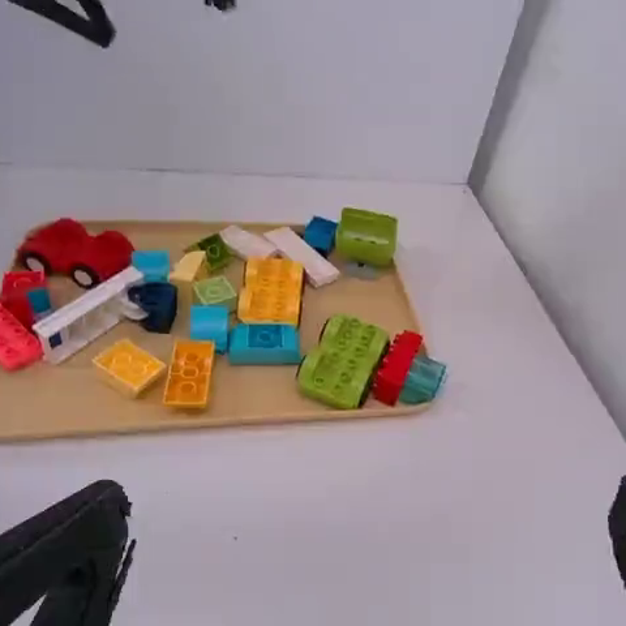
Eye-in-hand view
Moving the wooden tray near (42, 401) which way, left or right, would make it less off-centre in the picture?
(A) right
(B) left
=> (A) right
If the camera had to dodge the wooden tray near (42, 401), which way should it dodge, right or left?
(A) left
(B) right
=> (B) right
